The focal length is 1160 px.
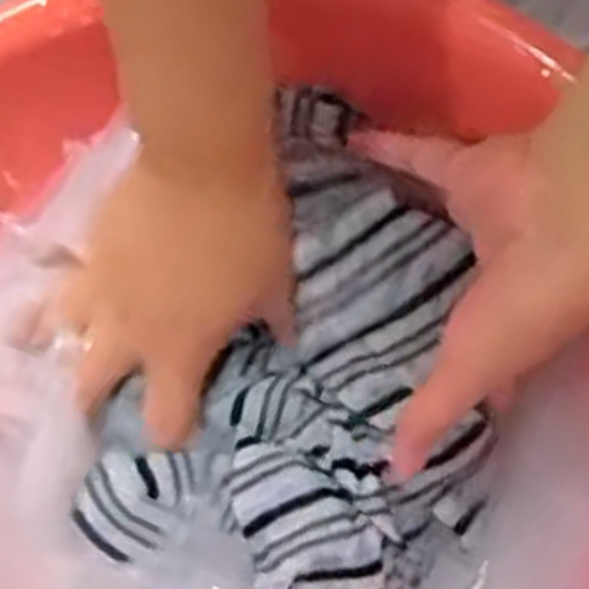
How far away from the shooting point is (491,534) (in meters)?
0.47

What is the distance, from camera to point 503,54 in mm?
452

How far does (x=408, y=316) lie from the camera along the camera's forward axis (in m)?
0.45

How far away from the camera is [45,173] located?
51.3 cm

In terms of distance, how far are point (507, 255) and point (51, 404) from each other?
197mm

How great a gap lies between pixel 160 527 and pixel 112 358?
0.07 m

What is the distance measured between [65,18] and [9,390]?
150 millimetres

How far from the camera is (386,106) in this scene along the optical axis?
0.50 m

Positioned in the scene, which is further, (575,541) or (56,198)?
(56,198)

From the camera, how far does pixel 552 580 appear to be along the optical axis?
0.44 metres

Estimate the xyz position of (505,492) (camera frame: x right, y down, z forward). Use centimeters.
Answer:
(8.5, 8.0, 47.0)

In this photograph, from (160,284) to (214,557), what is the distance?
11.4 centimetres

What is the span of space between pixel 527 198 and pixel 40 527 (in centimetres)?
23.6

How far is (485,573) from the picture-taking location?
0.46 metres

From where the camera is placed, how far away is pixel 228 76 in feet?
1.29

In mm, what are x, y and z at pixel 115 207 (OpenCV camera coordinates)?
(-72, -35, 472)

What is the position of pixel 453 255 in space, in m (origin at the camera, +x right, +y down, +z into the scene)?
(0.062, -0.015, 0.452)

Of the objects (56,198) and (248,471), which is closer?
(248,471)

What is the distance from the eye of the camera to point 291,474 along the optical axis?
1.510 feet

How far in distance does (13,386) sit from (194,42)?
0.17 metres

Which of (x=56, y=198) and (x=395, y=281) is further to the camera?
(x=56, y=198)
